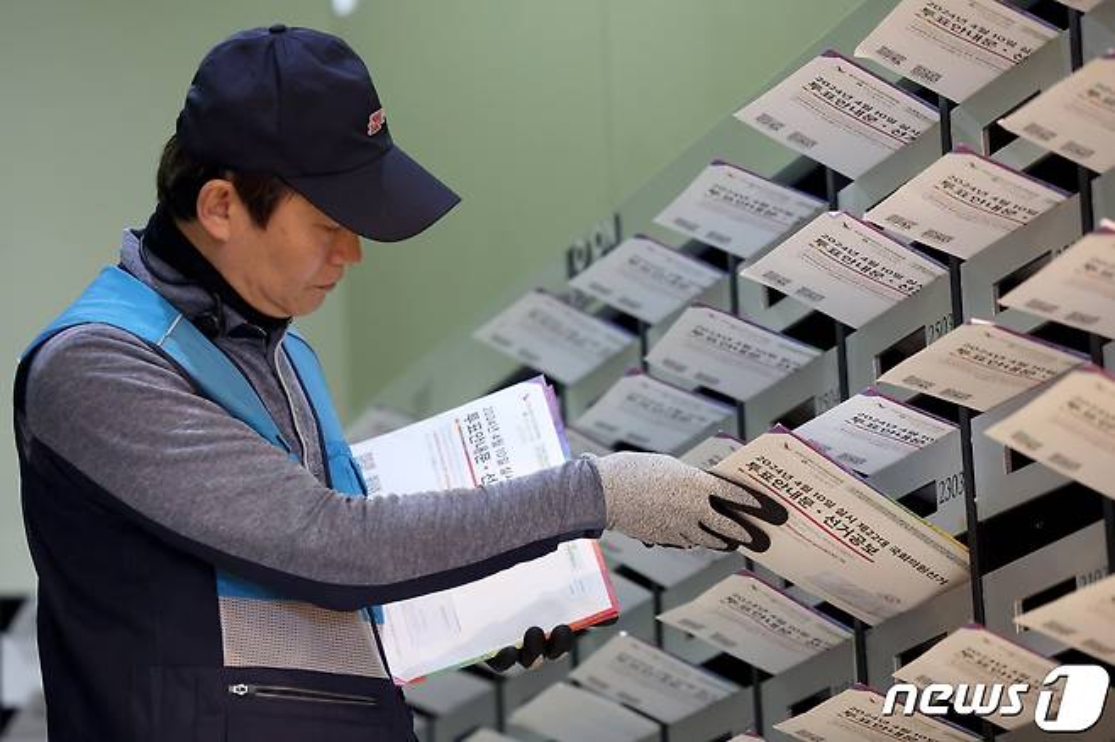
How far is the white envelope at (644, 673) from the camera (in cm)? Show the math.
Edges: (571, 674), (738, 692)
Actual size ≈ 18.7 cm
Apparent size = √((738 − 571)² + (692 − 674)²) = 168 px
Focal length ≈ 3430 px
Distance from the camera = focal length × actual size / apparent size = 3430 × 18.7 / 168 = 381.8 cm
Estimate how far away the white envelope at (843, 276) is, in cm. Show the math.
Edges: (740, 274), (945, 270)
Actual size ≈ 19.9 cm
Apparent size = √((945 − 740)² + (274 − 270)²) = 205 px
Distance from the camera = focal length × actual size / apparent size = 3430 × 19.9 / 205 = 333.0 cm
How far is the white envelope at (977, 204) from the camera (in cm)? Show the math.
Edges: (864, 218), (1065, 196)
Actual size ≈ 18.6 cm
Apparent size = √((1065 − 864)² + (218 − 196)²) = 202 px
Distance from the camera = focal length × actual size / apparent size = 3430 × 18.6 / 202 = 315.8 cm
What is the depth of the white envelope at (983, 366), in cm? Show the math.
Edges: (879, 381), (1087, 361)
Actual size ≈ 19.0 cm
Apparent size = √((1087 − 879)² + (381 − 361)²) = 209 px
Distance from the camera = focal length × actual size / apparent size = 3430 × 19.0 / 209 = 311.8 cm
